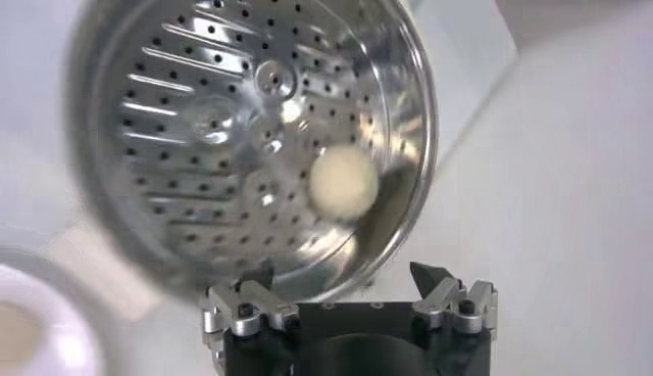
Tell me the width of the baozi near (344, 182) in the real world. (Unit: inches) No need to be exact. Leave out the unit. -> 3
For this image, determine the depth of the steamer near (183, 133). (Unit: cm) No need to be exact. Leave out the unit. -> 29
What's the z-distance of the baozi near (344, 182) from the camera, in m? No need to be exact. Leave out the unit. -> 0.33
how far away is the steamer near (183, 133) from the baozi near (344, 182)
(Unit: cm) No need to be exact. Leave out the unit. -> 15
